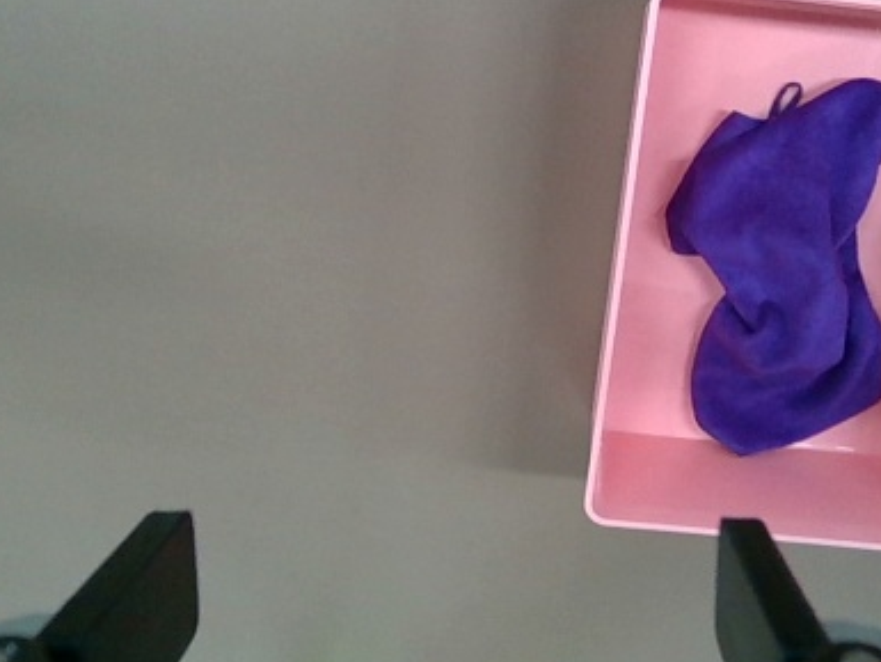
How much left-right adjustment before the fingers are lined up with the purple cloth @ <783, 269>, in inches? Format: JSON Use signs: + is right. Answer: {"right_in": 7.0}
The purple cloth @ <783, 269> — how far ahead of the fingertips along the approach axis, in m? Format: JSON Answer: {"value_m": 0.397}
